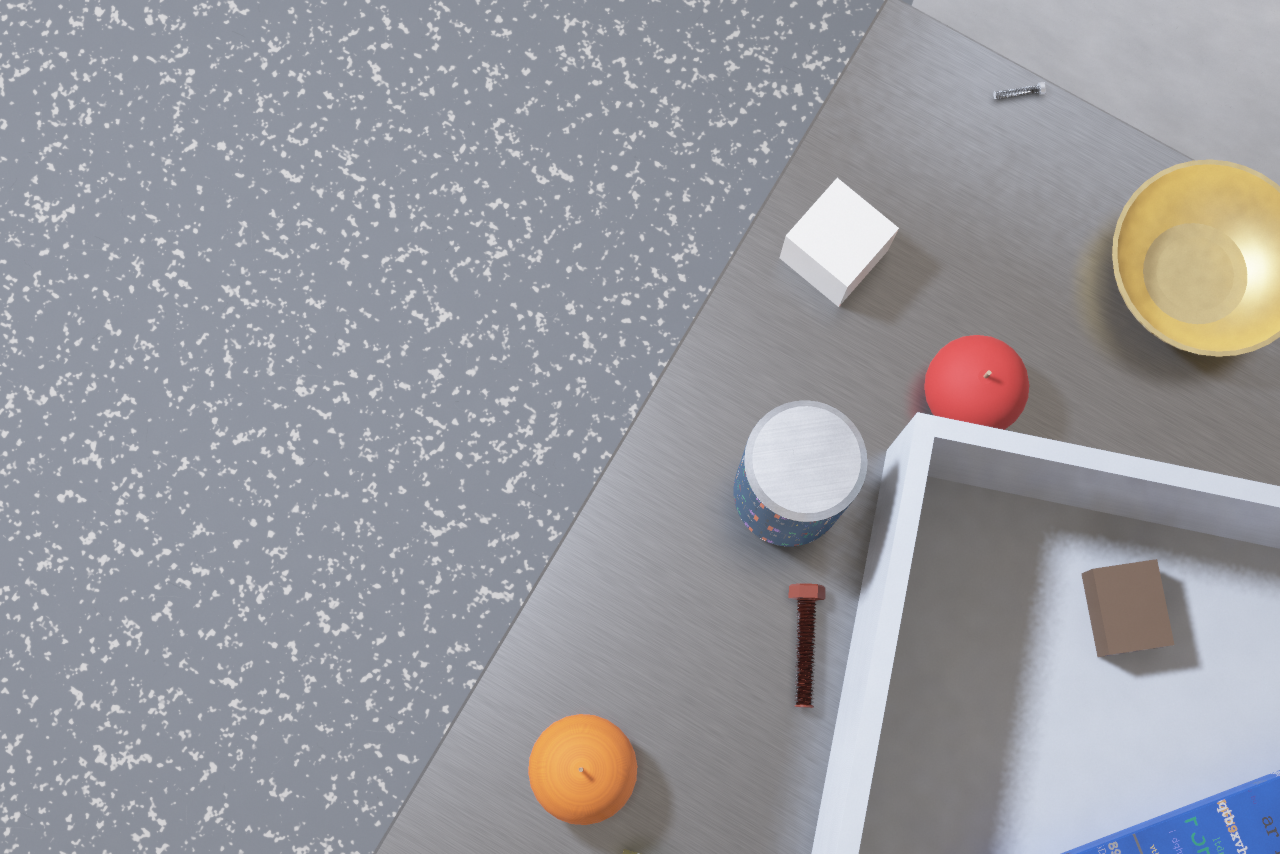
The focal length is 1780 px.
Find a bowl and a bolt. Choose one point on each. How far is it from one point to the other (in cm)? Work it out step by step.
Bowl: pixel (1203, 257), depth ~ 109.1 cm
Bolt: pixel (805, 638), depth ~ 104.0 cm
Offset across the image ~ 33.8 cm
Depth offset = 109.1 - 104.0 = 5.1 cm
Total distance = sqrt(offset across the image**2 + depth offset**2) = sqrt(33.8**2 + 5.1**2) = 34.2 cm
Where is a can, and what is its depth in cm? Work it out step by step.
Position in the image: (799, 472)
Opposite edges: (745, 447), (852, 500)
Span in the image = sqrt((852 - 745)**2 + (500 - 447)**2) = 119 px
Physical span ~ 6.4 cm
Distance = focal length * physical span / span in the image = 1780 * 6.4 / 119 = 95.7 cm
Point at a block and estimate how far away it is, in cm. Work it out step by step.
Position in the image: (1127, 608)
Opposite edges: (1119, 565), (1135, 651)
Span in the image = sqrt((1135 - 1119)**2 + (651 - 565)**2) = 87 px
Physical span ~ 5.0 cm
Distance = focal length * physical span / span in the image = 1780 * 5.0 / 87 = 102.3 cm
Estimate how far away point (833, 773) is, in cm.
100.1
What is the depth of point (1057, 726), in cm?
104.0
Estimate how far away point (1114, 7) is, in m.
1.293
